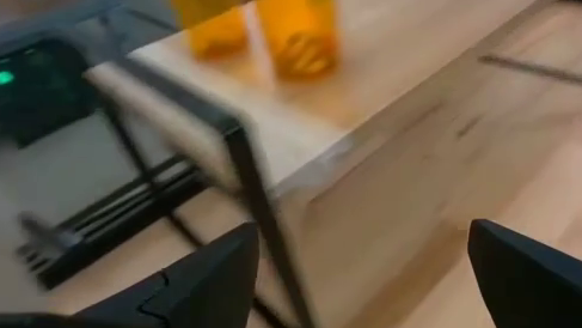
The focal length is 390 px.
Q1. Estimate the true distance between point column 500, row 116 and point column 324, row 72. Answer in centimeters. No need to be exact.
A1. approx. 26 cm

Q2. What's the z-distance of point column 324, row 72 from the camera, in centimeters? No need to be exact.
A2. approx. 21 cm

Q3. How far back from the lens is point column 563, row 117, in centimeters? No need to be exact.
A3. approx. 36 cm

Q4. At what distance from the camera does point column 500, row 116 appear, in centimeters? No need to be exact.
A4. approx. 38 cm

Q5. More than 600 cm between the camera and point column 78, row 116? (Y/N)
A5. N

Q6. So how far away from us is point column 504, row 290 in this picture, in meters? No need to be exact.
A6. approx. 0.08 m

